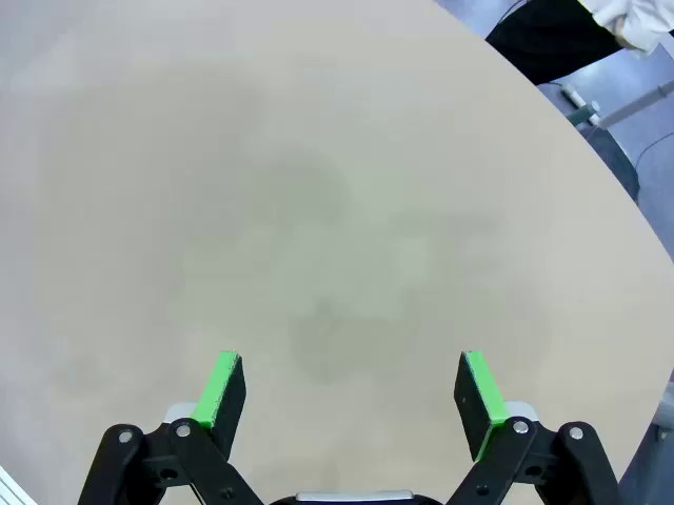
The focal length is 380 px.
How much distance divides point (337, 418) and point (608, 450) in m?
0.302

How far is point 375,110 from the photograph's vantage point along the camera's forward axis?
0.936 ft

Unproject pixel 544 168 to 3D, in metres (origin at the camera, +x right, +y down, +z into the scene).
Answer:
(0.191, -0.085, 0.311)

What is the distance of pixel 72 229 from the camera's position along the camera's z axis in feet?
0.767

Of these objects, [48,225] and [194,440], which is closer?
[194,440]

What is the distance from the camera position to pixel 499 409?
10.0 centimetres

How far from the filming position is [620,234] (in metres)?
0.324

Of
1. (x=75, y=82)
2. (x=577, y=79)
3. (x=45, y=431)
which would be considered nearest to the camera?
(x=45, y=431)

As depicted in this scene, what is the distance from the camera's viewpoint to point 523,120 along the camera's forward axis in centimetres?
31.4

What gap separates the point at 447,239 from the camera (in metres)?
0.283

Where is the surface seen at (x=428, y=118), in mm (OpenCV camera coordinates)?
(73, -117, 293)

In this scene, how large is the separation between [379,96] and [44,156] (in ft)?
0.916

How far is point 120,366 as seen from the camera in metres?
0.230

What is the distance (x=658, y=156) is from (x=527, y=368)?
7.201ft

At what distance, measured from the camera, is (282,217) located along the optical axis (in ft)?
0.862

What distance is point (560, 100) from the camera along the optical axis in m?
1.440

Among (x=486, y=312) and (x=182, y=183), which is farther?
(x=486, y=312)

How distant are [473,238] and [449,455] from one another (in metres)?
0.173

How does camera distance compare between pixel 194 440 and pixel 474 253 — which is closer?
pixel 194 440

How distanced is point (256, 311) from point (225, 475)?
0.587ft

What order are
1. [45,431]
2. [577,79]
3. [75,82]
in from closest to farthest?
[45,431]
[75,82]
[577,79]

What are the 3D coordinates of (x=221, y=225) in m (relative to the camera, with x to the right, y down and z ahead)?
(-0.081, -0.024, 0.255)

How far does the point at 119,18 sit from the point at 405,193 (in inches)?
11.98
